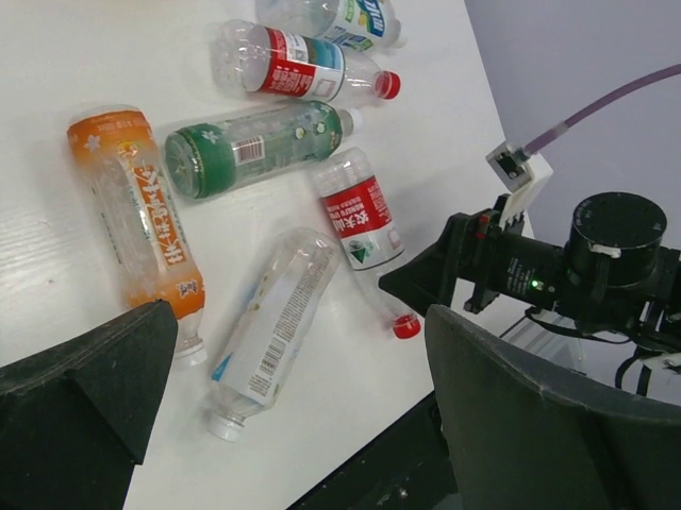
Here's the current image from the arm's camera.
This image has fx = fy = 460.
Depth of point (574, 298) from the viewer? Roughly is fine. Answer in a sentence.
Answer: Relative to the camera, point (574, 298) sits at a depth of 381 millimeters.
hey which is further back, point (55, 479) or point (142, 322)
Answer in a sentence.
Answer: Given point (55, 479) and point (142, 322), the farther one from the lens is point (142, 322).
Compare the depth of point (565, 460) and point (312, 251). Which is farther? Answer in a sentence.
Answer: Of point (565, 460) and point (312, 251), the more distant from the viewpoint is point (312, 251).
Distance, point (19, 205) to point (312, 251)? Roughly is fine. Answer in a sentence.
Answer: As the crow flies, point (19, 205) to point (312, 251) is 250 millimeters.
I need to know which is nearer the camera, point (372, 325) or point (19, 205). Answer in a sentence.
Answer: Between point (372, 325) and point (19, 205), the one closer to the camera is point (19, 205).
